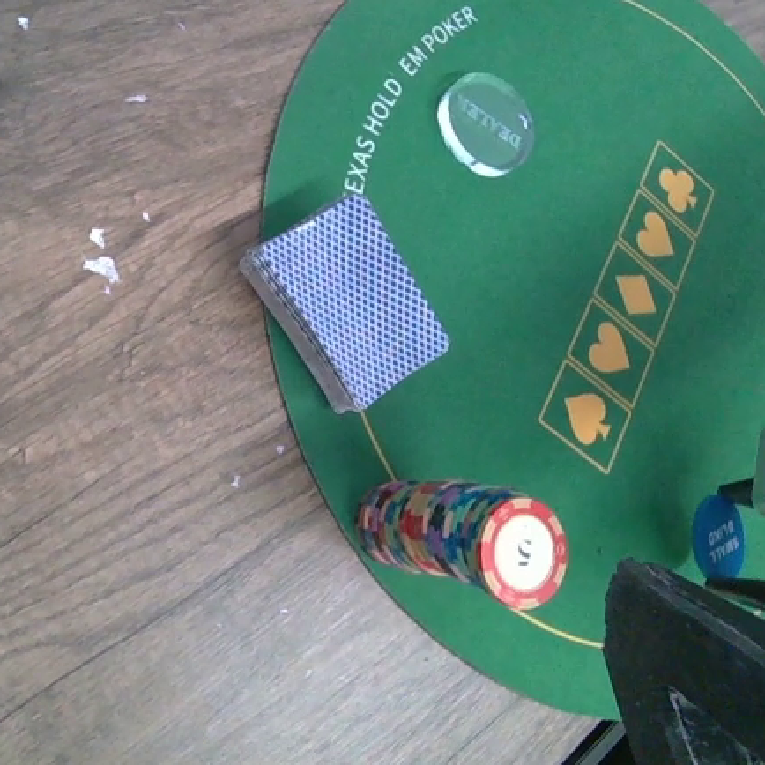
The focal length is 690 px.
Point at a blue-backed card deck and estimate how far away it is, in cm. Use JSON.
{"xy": [346, 305], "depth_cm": 31.8}
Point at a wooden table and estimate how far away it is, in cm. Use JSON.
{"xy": [62, 367], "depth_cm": 29.7}
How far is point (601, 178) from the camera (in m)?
0.43
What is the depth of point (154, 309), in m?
0.32
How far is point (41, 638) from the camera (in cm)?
27.6
